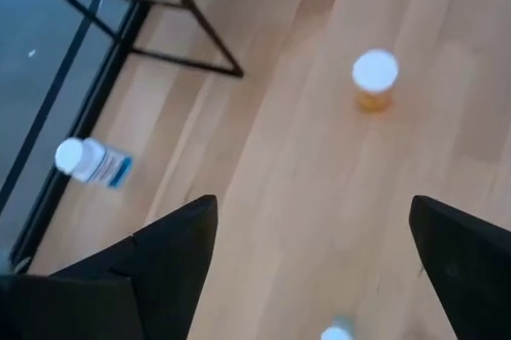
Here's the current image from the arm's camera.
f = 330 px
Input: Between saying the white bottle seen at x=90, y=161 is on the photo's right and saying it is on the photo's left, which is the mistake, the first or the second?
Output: the first
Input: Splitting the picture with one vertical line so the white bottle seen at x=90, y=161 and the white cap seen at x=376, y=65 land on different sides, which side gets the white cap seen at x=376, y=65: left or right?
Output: right
